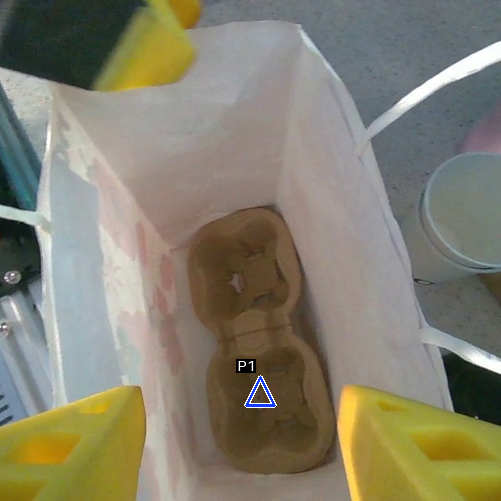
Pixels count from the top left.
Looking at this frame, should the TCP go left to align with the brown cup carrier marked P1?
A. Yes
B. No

B. No

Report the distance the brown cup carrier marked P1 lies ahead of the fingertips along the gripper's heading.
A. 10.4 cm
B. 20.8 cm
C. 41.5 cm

B. 20.8 cm

